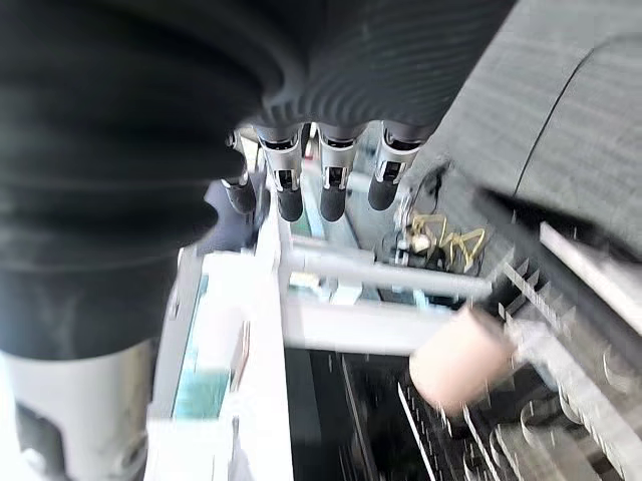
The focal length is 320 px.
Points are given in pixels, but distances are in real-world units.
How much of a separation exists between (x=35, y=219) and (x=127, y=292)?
0.019 meters

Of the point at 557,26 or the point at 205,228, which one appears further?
the point at 557,26

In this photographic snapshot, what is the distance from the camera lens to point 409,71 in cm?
6.6

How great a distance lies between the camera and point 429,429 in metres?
0.481

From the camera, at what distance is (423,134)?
0.099 metres

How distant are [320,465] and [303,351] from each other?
0.513 ft

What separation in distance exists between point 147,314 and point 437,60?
8.0 centimetres

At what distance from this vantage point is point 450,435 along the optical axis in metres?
0.480

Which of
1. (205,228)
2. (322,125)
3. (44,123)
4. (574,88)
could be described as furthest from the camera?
(574,88)

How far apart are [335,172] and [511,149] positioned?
3.530 feet

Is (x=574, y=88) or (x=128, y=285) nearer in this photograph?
(x=128, y=285)

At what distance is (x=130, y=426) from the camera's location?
84 mm

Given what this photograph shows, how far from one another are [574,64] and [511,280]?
82.3 centimetres

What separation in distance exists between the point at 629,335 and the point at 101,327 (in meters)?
0.333

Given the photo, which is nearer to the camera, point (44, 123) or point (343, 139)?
point (44, 123)

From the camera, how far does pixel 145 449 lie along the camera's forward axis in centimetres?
9.3

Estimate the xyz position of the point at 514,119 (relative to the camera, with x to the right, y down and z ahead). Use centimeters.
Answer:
(65.5, -43.1, 99.0)

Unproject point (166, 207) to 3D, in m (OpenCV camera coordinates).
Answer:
(-0.026, -0.009, 0.059)

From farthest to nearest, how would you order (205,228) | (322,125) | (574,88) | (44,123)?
(574,88)
(322,125)
(205,228)
(44,123)

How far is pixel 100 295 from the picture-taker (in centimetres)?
5.9

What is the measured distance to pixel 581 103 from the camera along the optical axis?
2.691 ft

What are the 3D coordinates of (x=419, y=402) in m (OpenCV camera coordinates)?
(0.185, 0.234, 0.510)

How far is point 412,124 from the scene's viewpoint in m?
0.088
